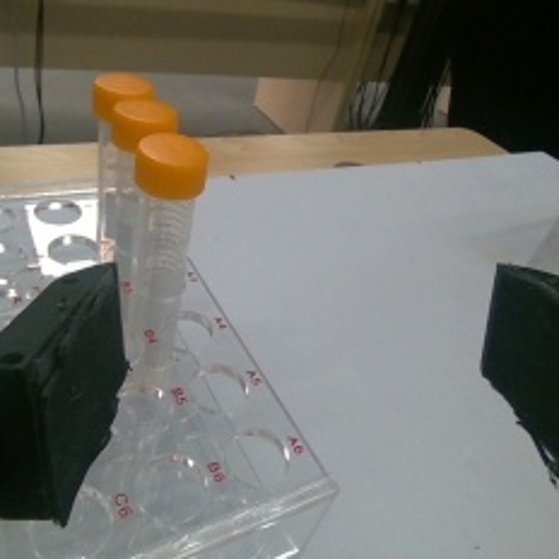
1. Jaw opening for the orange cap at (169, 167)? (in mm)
Just about 19 millimetres.
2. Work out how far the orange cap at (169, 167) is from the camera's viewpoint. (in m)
I'd say 0.142 metres.
